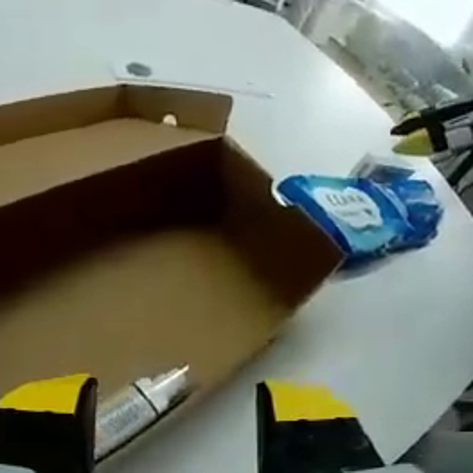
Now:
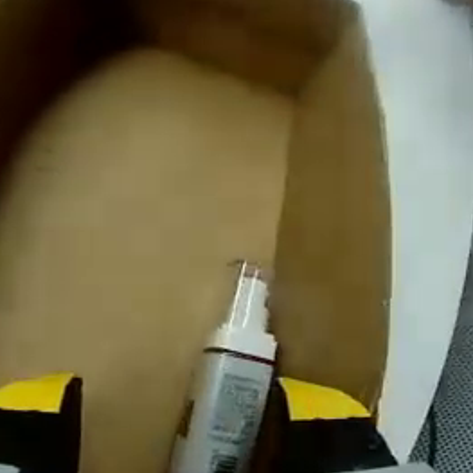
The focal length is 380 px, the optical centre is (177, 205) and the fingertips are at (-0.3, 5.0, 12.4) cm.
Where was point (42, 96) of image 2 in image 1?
[140, 222]
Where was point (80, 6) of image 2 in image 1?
[188, 184]
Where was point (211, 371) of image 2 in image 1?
[128, 397]
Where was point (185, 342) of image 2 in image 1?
[126, 385]
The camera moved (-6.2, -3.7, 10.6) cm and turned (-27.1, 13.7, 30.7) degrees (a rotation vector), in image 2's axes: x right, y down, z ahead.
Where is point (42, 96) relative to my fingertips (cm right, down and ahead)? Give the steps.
In image 1: (140, 222)
Lens distortion: too large to triangulate
Depth: about 18.7 cm
Right of the camera: about -7.2 cm
Down from the camera: about -5.8 cm
Offset = (right, down, depth) - fingertips = (-7.2, -5.8, 18.7) - (-0.3, 5.0, 12.4) = (-6.9, -10.8, 6.3) cm
Would the fingertips close on that exact spot? no
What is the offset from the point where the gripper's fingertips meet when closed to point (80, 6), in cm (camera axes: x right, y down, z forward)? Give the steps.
In image 1: (188, 184)
Lens distortion: too large to triangulate
Depth: about 18.3 cm
Right of the camera: about -5.3 cm
Down from the camera: about -11.0 cm
Offset = (right, down, depth) - fingertips = (-5.3, -11.0, 18.3) - (-0.3, 5.0, 12.4) = (-5.0, -16.0, 5.9) cm
Would the fingertips close on that exact spot? no
